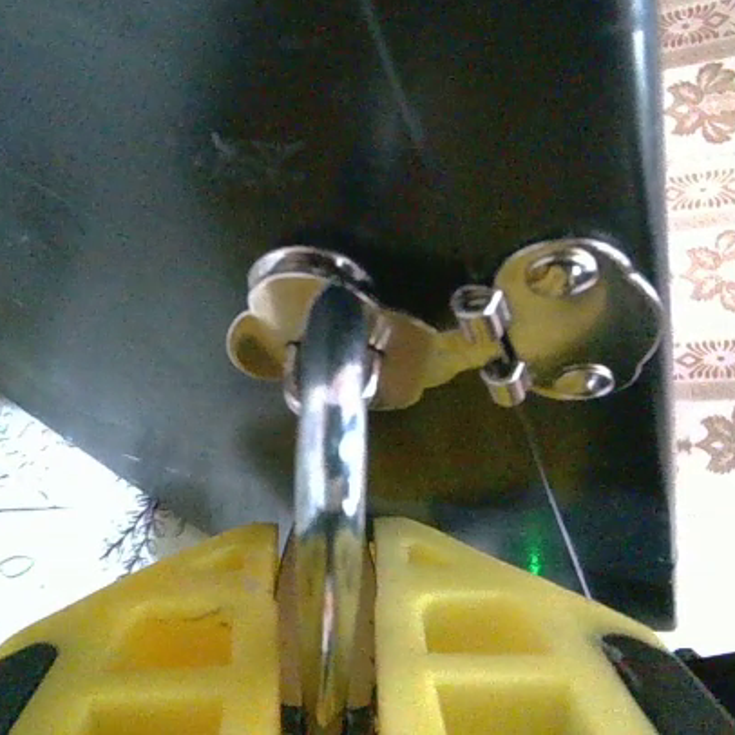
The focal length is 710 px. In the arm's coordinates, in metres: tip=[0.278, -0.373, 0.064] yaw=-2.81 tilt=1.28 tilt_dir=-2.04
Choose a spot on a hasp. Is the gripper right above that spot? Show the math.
Hasp: at (404, 362)
Where the gripper would land: (65, 553)
Gap right in the picture ≈ -0.020 m (measured parallel to the ground, though from here the point appears right of the landing spot)
Gap up in the picture ≈ 0.021 m
Picture right, in the arm's axes = (cos(yaw), sin(yaw)) = (cos(-2.81), sin(-2.81)) = (-0.946, -0.326)
Picture up, in the arm's axes = (-sin(yaw), cos(yaw)) = (0.326, -0.946)
Move = gap right × picture right + gap up × picture up = -0.020 × (-0.946, -0.326) + 0.021 × (0.326, -0.946) = (0.026, -0.013) m
Target = tip + move = (0.278, -0.373) + (0.026, -0.013) = (0.304, -0.386) m
Length of the move = √(0.026² + (-0.013)²) = 0.029 m
Lined up (within 0.02 m)? 0.029 ≥ 0.02, so no
